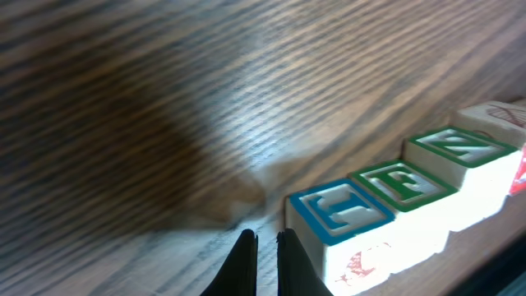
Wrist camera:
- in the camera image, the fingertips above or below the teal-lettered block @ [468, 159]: Below
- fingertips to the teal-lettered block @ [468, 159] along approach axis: 0.018 metres
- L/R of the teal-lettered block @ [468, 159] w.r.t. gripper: Right
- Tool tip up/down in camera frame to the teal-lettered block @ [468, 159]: Up
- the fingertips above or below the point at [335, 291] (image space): Above
